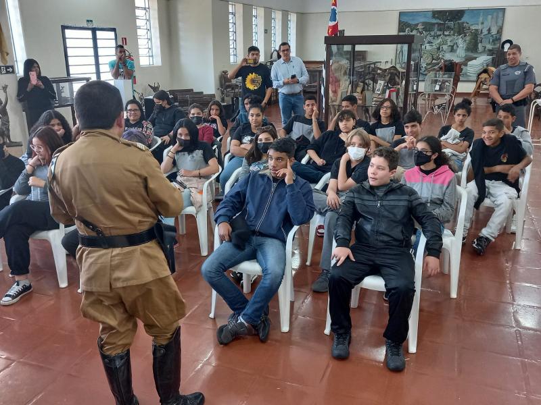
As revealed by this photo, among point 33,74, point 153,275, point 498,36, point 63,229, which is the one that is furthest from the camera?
point 498,36

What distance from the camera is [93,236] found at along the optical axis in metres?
1.74

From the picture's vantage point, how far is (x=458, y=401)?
7.02ft

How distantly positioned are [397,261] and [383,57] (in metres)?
3.97

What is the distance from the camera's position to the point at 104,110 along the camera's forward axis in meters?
1.65

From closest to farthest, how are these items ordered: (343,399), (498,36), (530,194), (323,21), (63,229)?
(343,399) → (63,229) → (530,194) → (498,36) → (323,21)

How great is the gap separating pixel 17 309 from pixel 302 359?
1891 millimetres

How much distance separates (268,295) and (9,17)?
7277mm

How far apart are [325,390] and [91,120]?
1.62m

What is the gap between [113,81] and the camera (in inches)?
341

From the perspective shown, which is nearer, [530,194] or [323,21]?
[530,194]

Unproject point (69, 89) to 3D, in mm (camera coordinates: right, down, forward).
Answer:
(-3442, -1944, 7922)

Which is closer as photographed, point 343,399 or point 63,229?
point 343,399

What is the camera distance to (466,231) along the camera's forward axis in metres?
3.82

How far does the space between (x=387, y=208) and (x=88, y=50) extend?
27.8 feet

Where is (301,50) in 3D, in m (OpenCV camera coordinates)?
(1.20, -5.92, 18.00)

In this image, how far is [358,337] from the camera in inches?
104

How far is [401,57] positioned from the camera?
219 inches

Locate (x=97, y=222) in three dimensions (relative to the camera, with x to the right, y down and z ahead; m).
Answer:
(-0.64, 0.07, 1.70)

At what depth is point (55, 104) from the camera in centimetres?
748

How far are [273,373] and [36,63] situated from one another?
259 inches

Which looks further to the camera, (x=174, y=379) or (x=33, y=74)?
(x=33, y=74)

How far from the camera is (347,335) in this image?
8.29 feet
